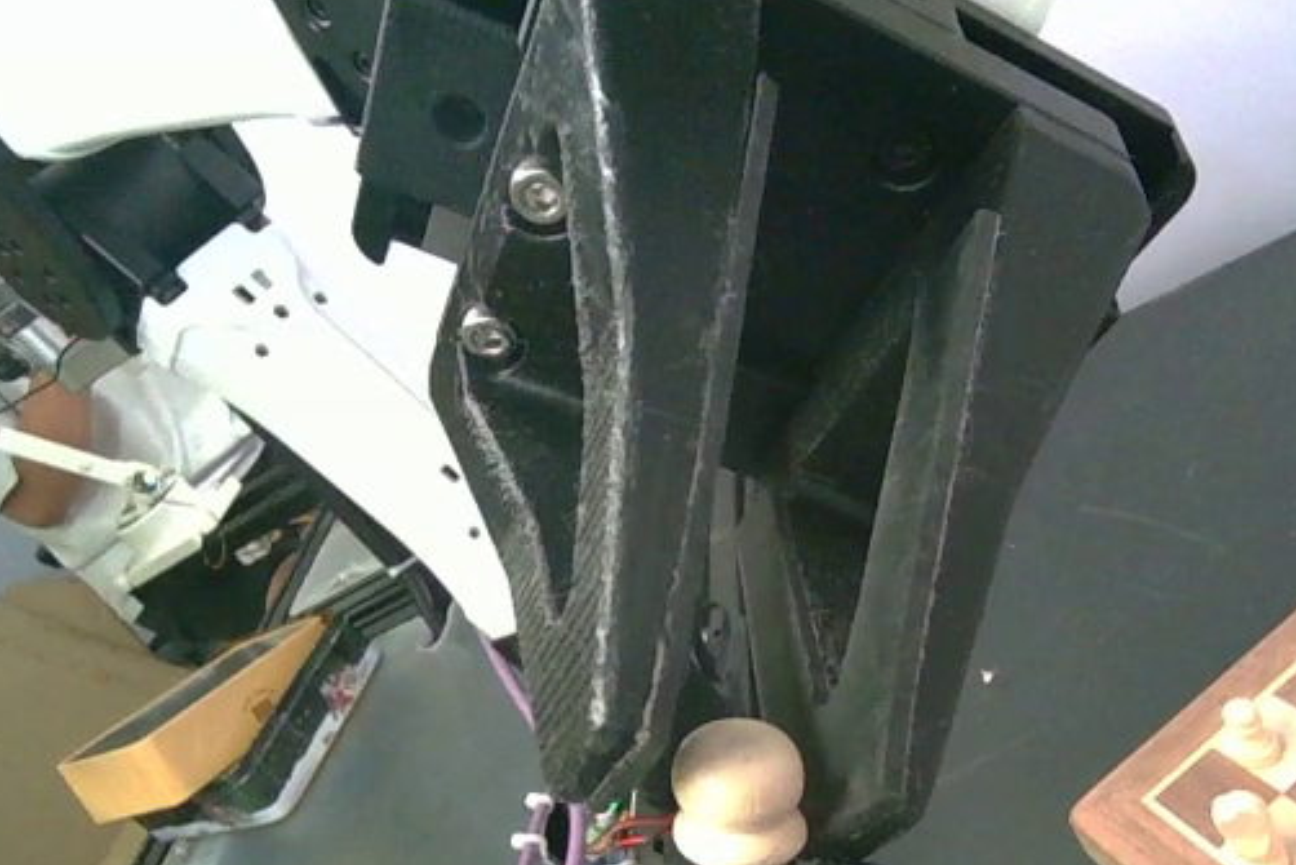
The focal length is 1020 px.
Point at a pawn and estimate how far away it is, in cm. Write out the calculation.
Position in the image: (1250, 739)
Opposite edges: (1224, 705), (1269, 765)
Span in the image = √((1269 - 1224)² + (765 - 705)²) = 75 px
True span ≈ 2.5 cm
Distance from the camera = focal length · true span / span in the image = 1020 · 2.5 / 75 = 34.0 cm
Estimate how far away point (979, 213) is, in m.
0.106
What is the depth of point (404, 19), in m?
0.114
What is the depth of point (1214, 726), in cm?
37.7
